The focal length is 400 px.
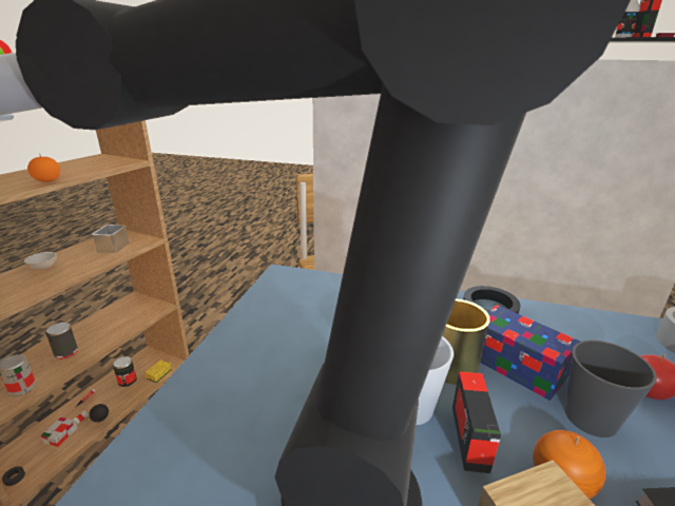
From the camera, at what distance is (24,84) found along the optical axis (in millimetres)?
380

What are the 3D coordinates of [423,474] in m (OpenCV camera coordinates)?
(0.099, 0.256, 0.467)

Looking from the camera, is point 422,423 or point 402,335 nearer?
point 402,335

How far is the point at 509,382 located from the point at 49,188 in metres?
1.30

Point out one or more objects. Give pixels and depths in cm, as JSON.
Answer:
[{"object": "cup", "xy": [599, 396], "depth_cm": 48.6}, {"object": "box", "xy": [527, 351], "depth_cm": 57.3}]

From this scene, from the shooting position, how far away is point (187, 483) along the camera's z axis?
0.45 metres

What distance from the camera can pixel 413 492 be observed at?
411mm

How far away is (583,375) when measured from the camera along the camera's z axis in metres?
0.49

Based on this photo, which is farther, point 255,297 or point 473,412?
point 255,297

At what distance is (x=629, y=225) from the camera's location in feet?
3.39

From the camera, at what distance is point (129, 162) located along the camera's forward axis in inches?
56.75

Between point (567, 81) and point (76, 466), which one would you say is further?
point (76, 466)

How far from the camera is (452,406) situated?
0.55 m

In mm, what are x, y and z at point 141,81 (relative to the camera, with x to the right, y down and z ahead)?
(-162, -142, 335)

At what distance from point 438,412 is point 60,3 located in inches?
23.55

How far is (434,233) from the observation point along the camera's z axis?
9.14 inches

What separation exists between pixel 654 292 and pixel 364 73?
121.6 cm

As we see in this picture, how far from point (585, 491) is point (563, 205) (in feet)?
2.67
